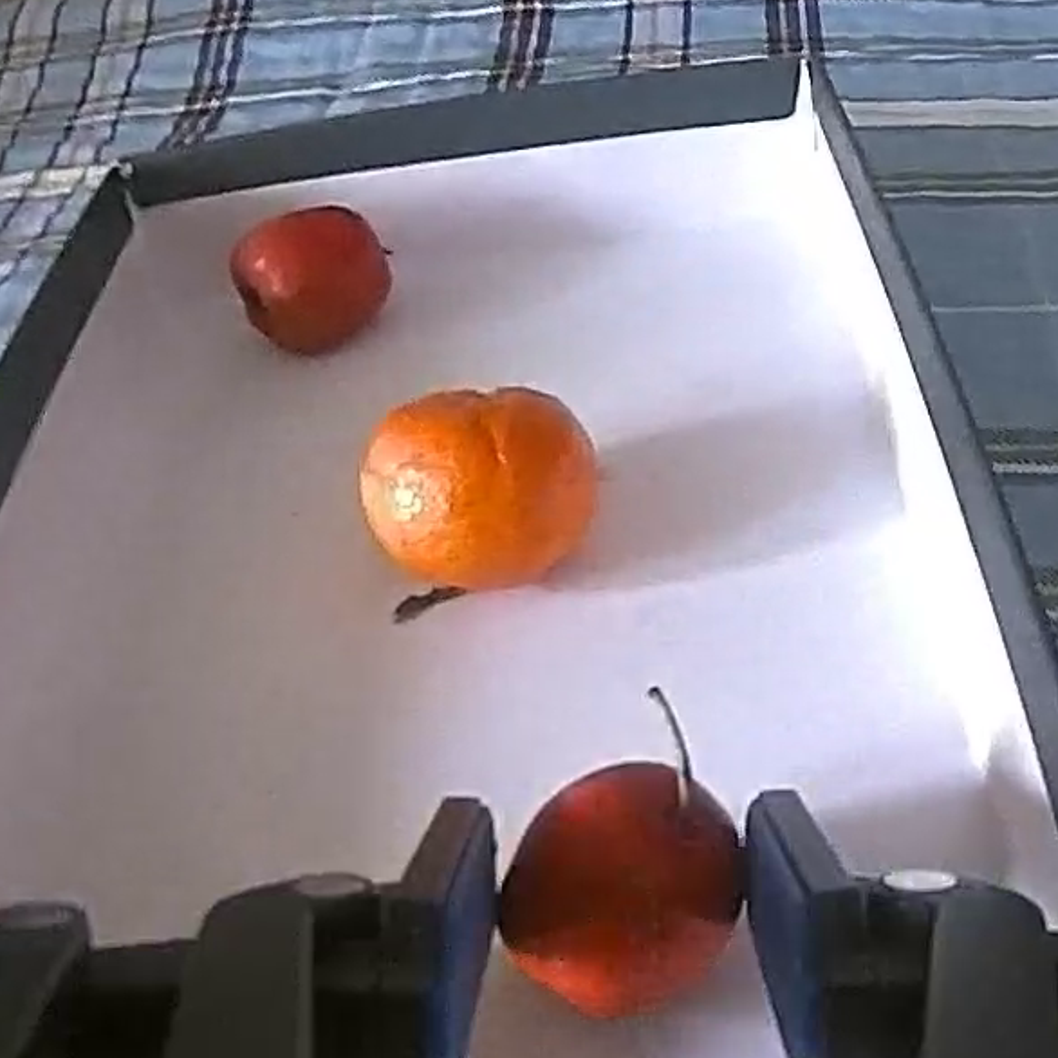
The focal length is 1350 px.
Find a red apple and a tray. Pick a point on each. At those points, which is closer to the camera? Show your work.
Red apple: pixel (623, 887), depth ≈ 13.1 cm
Tray: pixel (955, 482), depth ≈ 20.0 cm
Depths: 13.1 < 20.0
Closer to the camera: red apple
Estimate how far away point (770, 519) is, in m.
0.241
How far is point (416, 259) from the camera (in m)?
0.314
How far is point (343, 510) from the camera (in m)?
0.259
